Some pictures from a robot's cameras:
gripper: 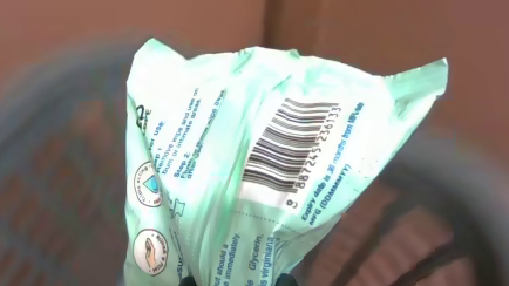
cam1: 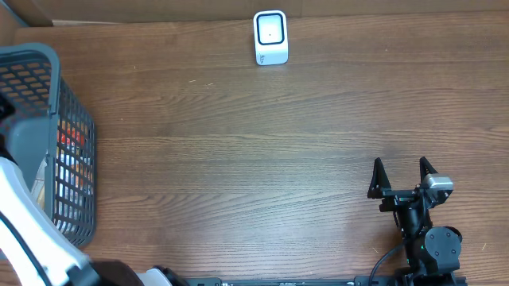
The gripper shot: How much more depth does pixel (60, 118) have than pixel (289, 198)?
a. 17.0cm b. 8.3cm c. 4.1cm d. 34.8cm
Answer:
a
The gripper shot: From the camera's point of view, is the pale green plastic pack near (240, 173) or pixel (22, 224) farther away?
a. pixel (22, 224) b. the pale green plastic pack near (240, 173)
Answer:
a
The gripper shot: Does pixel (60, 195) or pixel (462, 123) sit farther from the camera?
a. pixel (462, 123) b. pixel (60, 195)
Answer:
a
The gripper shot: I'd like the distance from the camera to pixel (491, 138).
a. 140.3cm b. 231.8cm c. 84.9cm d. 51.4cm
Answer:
d
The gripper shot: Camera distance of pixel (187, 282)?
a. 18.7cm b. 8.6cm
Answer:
b
